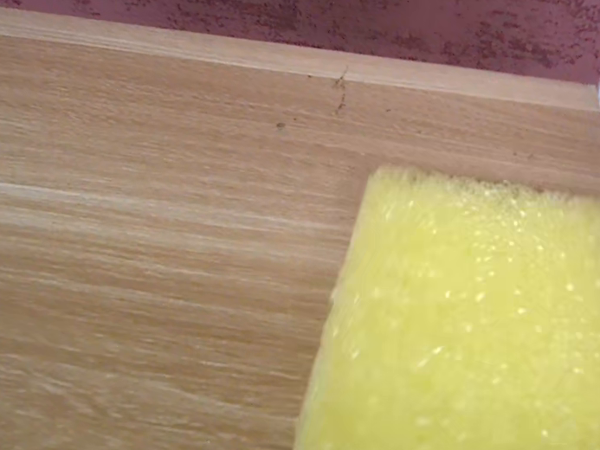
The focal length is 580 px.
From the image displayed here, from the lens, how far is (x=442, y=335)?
0.397 ft

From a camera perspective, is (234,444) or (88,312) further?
(88,312)

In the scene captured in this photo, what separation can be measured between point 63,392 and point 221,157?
8.3cm

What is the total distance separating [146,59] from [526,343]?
0.611ft

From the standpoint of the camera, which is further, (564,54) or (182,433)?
(564,54)

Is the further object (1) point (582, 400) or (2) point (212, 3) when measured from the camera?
(2) point (212, 3)

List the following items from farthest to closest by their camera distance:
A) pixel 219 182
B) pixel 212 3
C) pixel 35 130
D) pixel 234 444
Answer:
pixel 212 3
pixel 35 130
pixel 219 182
pixel 234 444

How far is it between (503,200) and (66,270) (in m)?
0.116

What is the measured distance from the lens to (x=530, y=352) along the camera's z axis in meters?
0.116

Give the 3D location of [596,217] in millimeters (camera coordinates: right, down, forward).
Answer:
(80, -2, 144)

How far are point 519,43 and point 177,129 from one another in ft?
0.872

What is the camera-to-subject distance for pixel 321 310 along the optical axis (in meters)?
0.157

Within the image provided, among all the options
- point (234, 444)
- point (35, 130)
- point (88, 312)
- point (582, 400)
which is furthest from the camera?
point (35, 130)

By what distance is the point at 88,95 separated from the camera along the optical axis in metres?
0.232

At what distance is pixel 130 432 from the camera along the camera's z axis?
0.139 m

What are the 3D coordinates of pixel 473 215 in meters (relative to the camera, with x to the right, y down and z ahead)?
(0.045, -0.002, 0.145)

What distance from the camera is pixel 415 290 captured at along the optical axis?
130mm

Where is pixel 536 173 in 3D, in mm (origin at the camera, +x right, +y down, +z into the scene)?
(80, -16, 185)

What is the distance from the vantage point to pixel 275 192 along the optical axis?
0.190 m

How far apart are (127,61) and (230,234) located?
0.333 feet

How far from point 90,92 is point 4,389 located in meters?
0.115

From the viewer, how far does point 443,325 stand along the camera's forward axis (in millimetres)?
123

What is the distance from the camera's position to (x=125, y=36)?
0.260 meters
